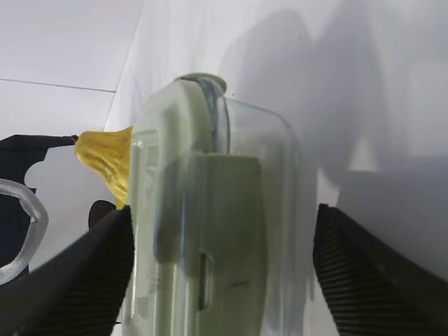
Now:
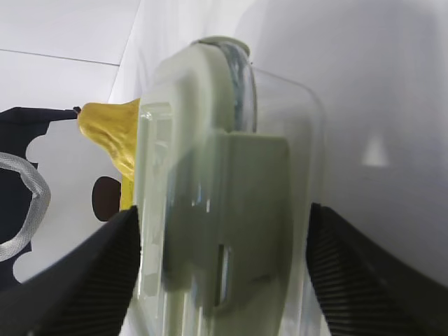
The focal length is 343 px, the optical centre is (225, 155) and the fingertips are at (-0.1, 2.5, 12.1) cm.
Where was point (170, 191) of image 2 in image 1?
[158, 209]
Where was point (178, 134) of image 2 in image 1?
[163, 158]
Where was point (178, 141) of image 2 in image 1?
[164, 164]
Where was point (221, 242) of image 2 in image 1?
[202, 251]
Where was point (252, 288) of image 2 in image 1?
[232, 293]
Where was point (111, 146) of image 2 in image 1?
[106, 171]
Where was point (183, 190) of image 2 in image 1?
[168, 205]
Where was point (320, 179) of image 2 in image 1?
[294, 196]
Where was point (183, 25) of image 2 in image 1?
[174, 58]
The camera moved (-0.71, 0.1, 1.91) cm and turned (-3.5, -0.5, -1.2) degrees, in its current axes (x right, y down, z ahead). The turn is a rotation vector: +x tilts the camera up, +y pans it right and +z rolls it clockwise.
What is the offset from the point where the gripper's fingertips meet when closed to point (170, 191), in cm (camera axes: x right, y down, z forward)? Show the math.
In image 1: (158, 209)
Lens distortion: small
Corrected for the turn = (158, 209) rotated by (3.5, 0.5, 1.2) degrees = (161, 186)
Disparity in x = 161 - 170 = -9 px, too small to triangulate
Depth ≈ 11.3 cm
Right of the camera = (x - centre x) · depth / focal length = (170 - 225) · 11.3 / 343 = -1.8 cm
Down from the camera = (y - centre y) · depth / focal length = (191 - 155) · 11.3 / 343 = 1.2 cm
From the fingertips = (right, down, depth) - fingertips = (-1.8, 1.2, 11.3) - (-0.1, 2.5, 12.1) = (-1.7, -1.3, -0.8) cm
Is that point where the fingertips would close? maybe
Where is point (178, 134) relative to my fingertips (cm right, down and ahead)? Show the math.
In image 1: (163, 158)
Lens distortion: small, but the point shifts too little to triangulate reliably
Depth ≈ 11.2 cm
Right of the camera = (x - centre x) · depth / focal length = (178 - 225) · 11.2 / 343 = -1.5 cm
Down from the camera = (y - centre y) · depth / focal length = (134 - 155) · 11.2 / 343 = -0.7 cm
From the fingertips = (right, down, depth) - fingertips = (-1.5, -0.7, 11.2) - (-0.1, 2.5, 12.1) = (-1.4, -3.2, -0.9) cm
Is that point where the fingertips would close? no
